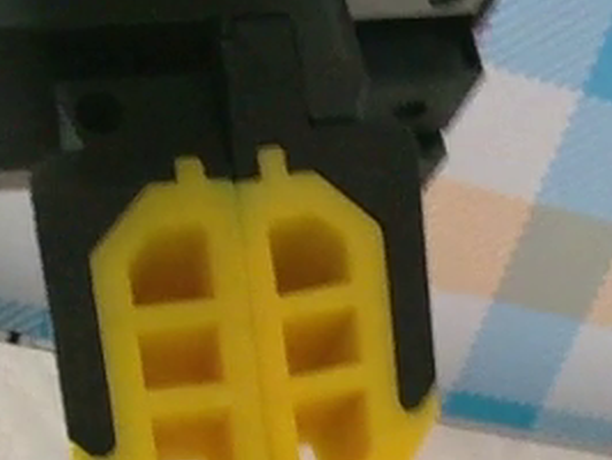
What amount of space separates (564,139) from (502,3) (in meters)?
0.12

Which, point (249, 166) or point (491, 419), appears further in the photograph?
point (491, 419)

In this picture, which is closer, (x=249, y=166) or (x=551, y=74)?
(x=249, y=166)

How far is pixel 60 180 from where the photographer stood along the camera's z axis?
0.11 m

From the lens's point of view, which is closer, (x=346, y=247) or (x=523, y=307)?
(x=346, y=247)

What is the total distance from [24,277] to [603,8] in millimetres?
465

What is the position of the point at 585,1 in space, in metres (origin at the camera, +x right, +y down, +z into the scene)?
(0.196, -0.159, 0.673)

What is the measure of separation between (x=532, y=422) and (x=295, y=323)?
732mm

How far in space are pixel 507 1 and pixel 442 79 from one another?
1.761 ft

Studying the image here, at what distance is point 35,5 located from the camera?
11.6 cm

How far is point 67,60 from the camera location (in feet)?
0.40

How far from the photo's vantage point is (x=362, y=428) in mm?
121

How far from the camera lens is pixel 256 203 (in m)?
0.12

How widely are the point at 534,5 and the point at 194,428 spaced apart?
60.7cm

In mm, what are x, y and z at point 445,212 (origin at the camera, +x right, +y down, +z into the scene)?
(107, -12, 714)

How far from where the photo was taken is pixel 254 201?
11.7 centimetres

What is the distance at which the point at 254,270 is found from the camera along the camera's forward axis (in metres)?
0.12

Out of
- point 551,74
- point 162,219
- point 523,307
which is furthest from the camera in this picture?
point 523,307

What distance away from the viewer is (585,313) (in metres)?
0.77

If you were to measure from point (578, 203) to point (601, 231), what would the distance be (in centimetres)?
3.4

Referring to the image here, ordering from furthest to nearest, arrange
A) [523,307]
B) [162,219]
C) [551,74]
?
[523,307]
[551,74]
[162,219]

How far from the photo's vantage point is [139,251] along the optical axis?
0.11m

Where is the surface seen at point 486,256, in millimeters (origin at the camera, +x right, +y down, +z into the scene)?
(144, 23, 735)
